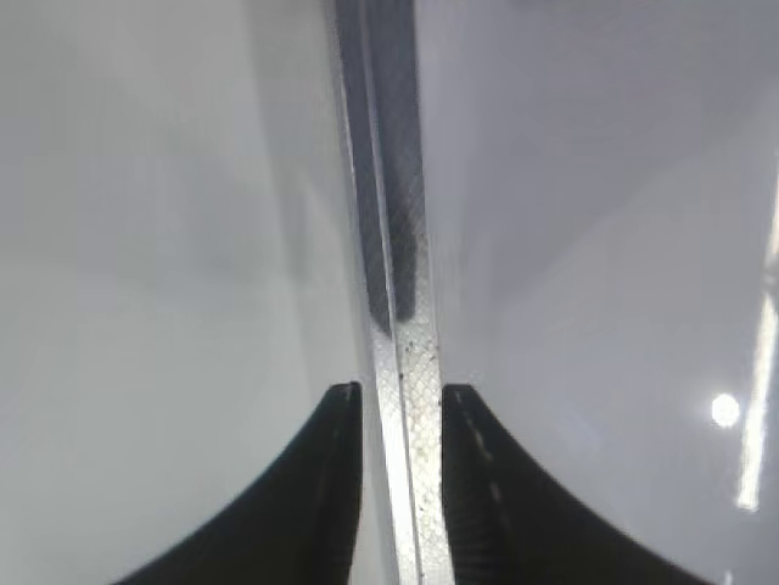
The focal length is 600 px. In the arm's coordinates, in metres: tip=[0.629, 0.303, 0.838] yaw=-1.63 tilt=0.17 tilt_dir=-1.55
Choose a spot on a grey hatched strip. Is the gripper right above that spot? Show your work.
Grey hatched strip: pixel (374, 29)
Where the gripper would land: (377, 354)
Gap right in the picture ≈ 0.000 m
Gap up in the picture ≈ 0.075 m
Picture right, in the arm's axes = (cos(yaw), sin(yaw)) = (cos(-1.63), sin(-1.63)) = (-0.059, -0.998)
Picture up, in the arm's axes = (-sin(yaw), cos(yaw)) = (0.998, -0.059)
Move = gap right · picture right + gap up · picture up = 0.000 · (-0.059, -0.998) + 0.075 · (0.998, -0.059) = (0.075, -0.004) m
New position = tip + move = (0.629, 0.303) + (0.075, -0.004) = (0.704, 0.299) m
Distance to move = √(0.075² + (-0.004)²) = 0.075 m
Lined up (within 0.02 m)? 0.075 ≥ 0.02, so no
